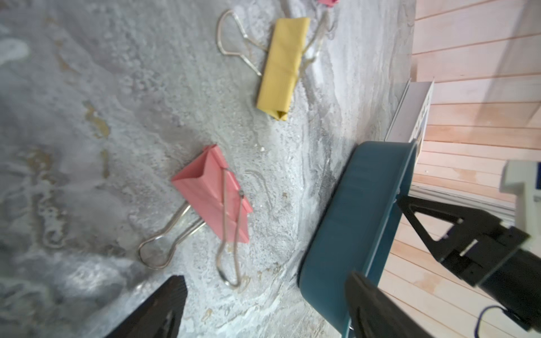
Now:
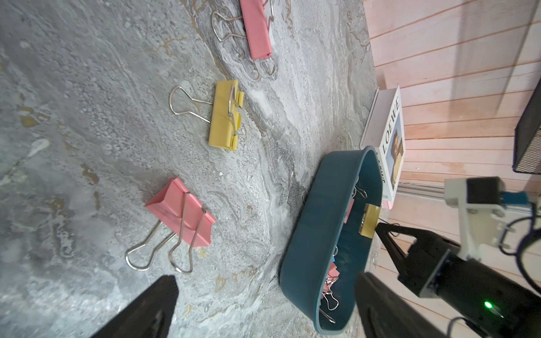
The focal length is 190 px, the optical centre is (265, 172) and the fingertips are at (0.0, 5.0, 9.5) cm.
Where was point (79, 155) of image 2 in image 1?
[80, 85]
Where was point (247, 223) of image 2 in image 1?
[279, 213]
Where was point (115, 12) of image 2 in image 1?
out of view
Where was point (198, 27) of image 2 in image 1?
out of view
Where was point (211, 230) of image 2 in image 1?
[247, 221]
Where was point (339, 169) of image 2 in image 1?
[380, 161]
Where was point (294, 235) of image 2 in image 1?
[320, 231]
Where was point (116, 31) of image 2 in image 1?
out of view
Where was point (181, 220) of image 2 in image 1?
[223, 208]
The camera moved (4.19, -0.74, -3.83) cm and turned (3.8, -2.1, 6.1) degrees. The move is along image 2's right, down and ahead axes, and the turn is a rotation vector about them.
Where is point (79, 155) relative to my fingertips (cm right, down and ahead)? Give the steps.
Same point in image 1: (80, 85)
Lens distortion: small
Corrected for the turn = (80, 85) rotated by (-3.8, 2.1, -6.1) degrees = (90, 121)
Disparity in y = 121 - 155 = -34 px
Pixels from centre = 121 - 172 = -51 px
Depth = (focal length · move down - pixels from centre · move ahead) / disparity = (190 · (-0.74) - (-51) · (-3.83)) / (-34) = (-140.6 - 195.33) / (-34) = -335.93 / (-34) = 9.9 cm
Right of the camera = (x - centre x) · depth / focal length = (79 - 265) · 9.9 / 190 = -9.7 cm
Down from the camera = (y - centre y) · depth / focal length = (155 - 172) · 9.9 / 190 = -0.9 cm
Offset = (right, down, depth) - fingertips = (-9.7, -0.9, 9.9) - (0.0, 5.0, 9.5) = (-9.7, -5.9, 0.4) cm
Would closing now pinch that exact spot? no
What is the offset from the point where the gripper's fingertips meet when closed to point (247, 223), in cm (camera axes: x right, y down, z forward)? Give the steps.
Same point in image 1: (279, 213)
Lens distortion: small
Corrected for the turn = (279, 213) rotated by (-3.8, 2.1, -6.1) degrees = (291, 224)
Disparity in x = 291 - 247 = 44 px
Pixels from centre = 291 - 265 = 26 px
Depth = (focal length · move right - pixels from centre · move ahead) / disparity = (190 · 4.19 - 26 · (-3.83)) / 44 = (796.1 - (-99.58)) / 44 = 895.68 / 44 = 20.4 cm
Right of the camera ≈ -2.0 cm
Down from the camera ≈ 5.1 cm
Offset = (right, down, depth) - fingertips = (-2.0, 5.1, 20.4) - (0.0, 5.0, 9.5) = (-2.0, 0.1, 10.9) cm
Would closing now pinch that exact spot? no
